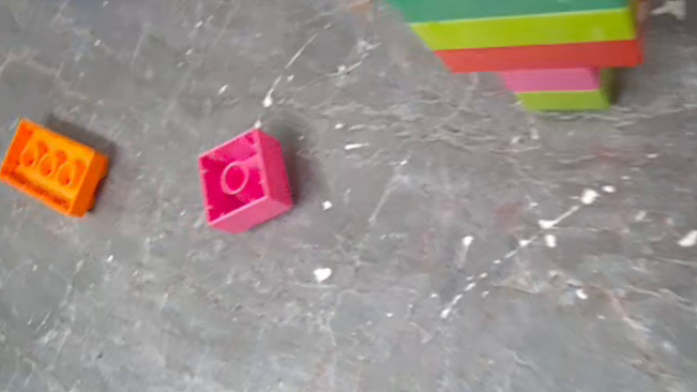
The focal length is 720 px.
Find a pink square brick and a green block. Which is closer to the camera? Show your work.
Pink square brick: pixel (248, 195), depth: about 30.7 cm
Green block: pixel (548, 101), depth: about 26.8 cm
Depths: 26.8 < 30.7
Closer to the camera: green block
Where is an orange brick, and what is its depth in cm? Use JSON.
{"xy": [56, 168], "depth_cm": 37.1}
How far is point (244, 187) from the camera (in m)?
0.305
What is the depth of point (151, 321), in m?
0.334
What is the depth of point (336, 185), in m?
0.312
